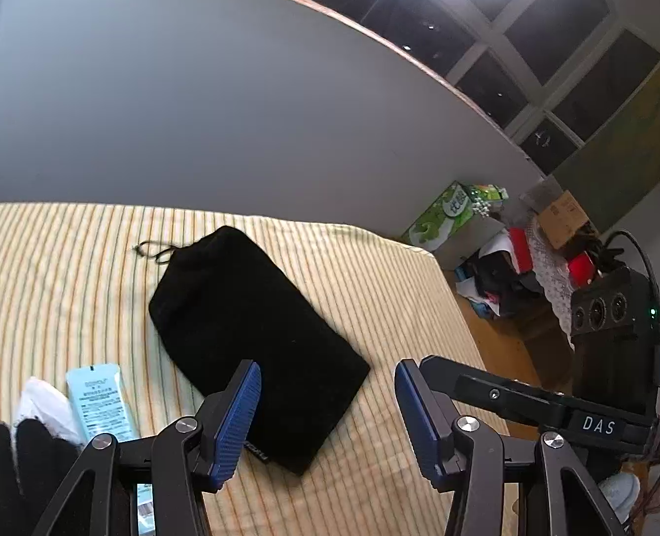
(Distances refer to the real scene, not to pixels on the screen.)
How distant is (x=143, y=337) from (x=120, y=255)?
0.068 metres

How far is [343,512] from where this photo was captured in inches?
6.18

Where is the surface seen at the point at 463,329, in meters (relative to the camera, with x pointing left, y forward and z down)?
(-0.175, 0.364, 0.078)

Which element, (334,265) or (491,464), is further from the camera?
(334,265)

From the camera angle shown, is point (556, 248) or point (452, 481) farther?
point (556, 248)

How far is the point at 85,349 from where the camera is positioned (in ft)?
0.450

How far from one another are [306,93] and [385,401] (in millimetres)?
456

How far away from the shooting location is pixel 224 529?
116mm

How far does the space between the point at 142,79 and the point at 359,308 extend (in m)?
0.438

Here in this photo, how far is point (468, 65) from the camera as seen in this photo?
3.792 ft

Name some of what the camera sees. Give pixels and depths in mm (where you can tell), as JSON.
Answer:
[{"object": "pale blue packet", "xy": [101, 408], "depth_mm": 118}, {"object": "striped cloth", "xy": [40, 280]}, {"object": "green box", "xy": [444, 216], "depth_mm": 766}, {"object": "black drawstring pouch", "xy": [252, 344], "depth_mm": 174}, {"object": "black glove", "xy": [15, 477]}, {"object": "grey panel", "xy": [188, 108], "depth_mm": 388}]

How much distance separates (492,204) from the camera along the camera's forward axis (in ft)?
2.273

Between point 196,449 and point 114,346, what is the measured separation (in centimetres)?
12.9

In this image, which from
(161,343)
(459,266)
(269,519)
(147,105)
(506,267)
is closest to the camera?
(269,519)

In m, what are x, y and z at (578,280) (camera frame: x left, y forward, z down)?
(-0.851, 0.780, 0.024)

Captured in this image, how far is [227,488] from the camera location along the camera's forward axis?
134 millimetres

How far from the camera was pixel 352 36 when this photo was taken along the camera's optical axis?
1.211 ft

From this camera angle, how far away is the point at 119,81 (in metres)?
0.299
